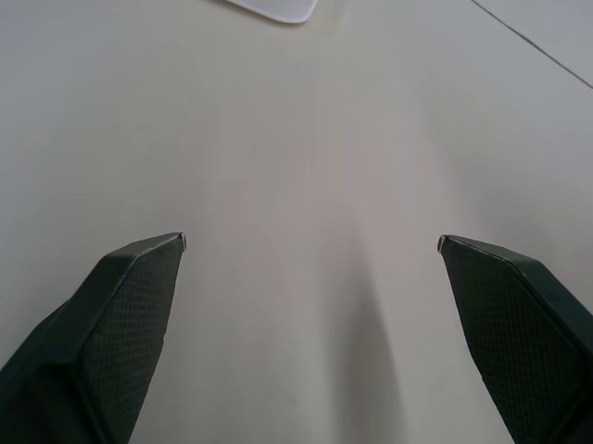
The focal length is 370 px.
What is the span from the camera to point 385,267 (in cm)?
13.8

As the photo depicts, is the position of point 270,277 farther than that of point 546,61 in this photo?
No

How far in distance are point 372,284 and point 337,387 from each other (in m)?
0.038

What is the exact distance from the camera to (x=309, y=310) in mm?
123

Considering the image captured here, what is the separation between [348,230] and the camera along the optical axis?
0.145 meters

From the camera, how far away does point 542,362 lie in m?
0.061

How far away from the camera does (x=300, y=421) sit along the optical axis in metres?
0.105

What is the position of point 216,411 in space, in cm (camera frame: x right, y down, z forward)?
(-2.1, 5.2, 10.0)

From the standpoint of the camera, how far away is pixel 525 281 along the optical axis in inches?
2.58

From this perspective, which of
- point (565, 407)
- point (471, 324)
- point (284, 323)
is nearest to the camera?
point (565, 407)

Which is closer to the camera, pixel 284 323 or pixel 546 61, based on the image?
pixel 284 323

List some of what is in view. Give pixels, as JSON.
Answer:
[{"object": "box", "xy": [275, 8]}]

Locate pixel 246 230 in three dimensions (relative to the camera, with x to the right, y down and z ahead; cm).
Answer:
(-1.7, 0.3, 13.4)

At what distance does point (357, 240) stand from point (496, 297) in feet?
0.235

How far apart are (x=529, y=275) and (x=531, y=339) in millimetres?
12

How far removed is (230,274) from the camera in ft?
0.405

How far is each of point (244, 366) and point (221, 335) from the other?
0.012m

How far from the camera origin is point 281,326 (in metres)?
0.118
